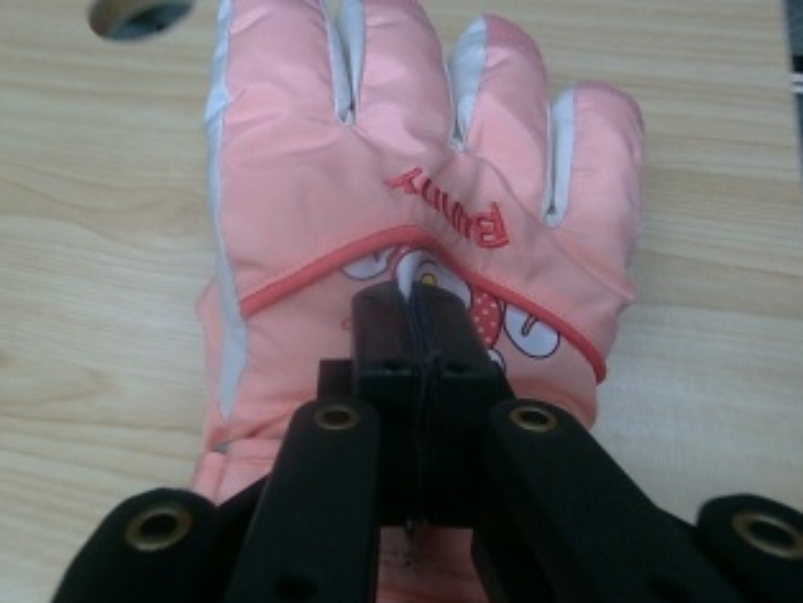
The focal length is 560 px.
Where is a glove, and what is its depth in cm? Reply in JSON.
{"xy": [402, 167], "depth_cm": 11.6}
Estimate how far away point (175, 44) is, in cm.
22.7
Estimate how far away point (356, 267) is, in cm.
11.0
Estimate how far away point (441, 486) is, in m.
0.078
